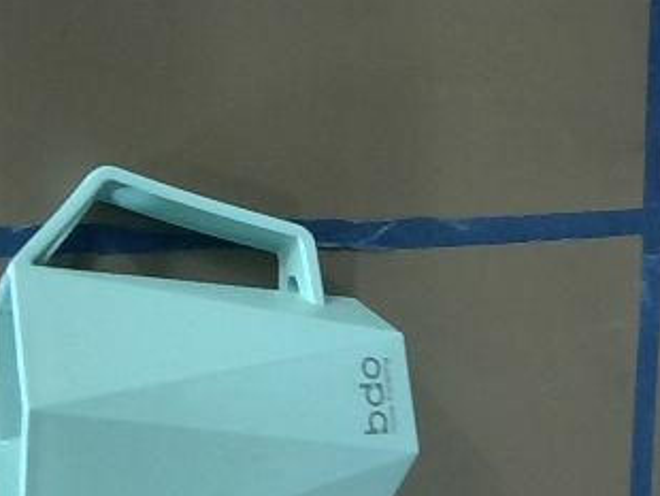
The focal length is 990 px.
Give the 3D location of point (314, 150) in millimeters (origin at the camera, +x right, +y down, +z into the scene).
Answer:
(-5, -32, 316)

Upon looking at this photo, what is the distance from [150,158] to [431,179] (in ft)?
0.31

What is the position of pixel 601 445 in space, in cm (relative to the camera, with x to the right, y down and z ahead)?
(10.2, 7.5, 37.6)

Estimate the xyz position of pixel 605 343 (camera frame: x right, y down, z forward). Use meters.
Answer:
(0.103, 0.036, 0.368)

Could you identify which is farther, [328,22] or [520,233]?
[520,233]

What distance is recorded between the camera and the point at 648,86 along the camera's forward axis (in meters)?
0.35

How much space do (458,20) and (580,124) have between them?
6.0 cm

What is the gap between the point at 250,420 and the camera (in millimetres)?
251

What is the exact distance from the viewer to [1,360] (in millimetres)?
290

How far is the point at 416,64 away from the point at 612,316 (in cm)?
12.3

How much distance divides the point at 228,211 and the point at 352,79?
63 millimetres

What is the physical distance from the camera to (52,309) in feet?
0.79

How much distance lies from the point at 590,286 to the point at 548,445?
0.06 metres

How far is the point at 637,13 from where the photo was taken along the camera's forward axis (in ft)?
1.14

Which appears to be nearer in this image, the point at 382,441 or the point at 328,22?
the point at 382,441

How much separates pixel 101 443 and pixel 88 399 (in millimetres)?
11

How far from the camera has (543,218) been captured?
1.148 feet

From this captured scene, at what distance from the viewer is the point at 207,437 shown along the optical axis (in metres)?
0.24

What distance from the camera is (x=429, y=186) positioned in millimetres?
333

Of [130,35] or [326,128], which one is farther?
[326,128]

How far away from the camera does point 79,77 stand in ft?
0.94

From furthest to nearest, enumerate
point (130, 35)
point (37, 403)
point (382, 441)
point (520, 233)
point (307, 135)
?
point (520, 233) > point (307, 135) > point (130, 35) > point (382, 441) > point (37, 403)

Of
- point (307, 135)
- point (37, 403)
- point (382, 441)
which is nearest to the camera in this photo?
point (37, 403)
